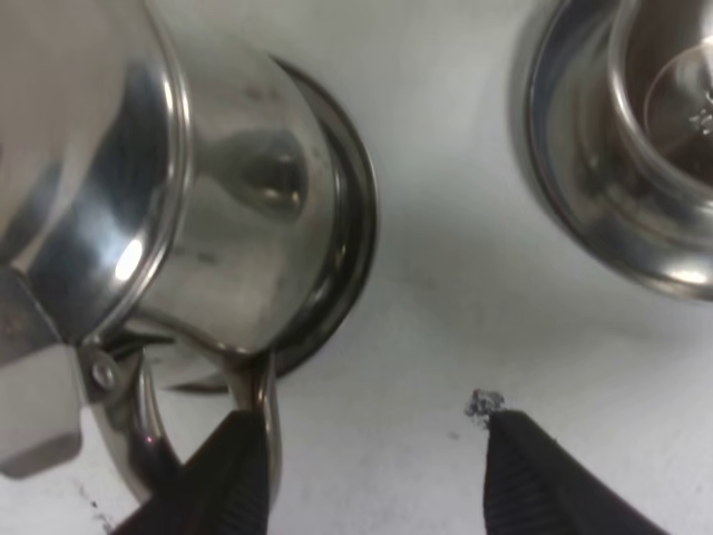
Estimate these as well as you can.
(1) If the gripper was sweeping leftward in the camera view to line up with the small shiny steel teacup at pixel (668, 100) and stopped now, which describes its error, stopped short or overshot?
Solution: overshot
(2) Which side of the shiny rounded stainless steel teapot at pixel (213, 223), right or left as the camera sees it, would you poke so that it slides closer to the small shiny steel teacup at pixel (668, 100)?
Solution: left
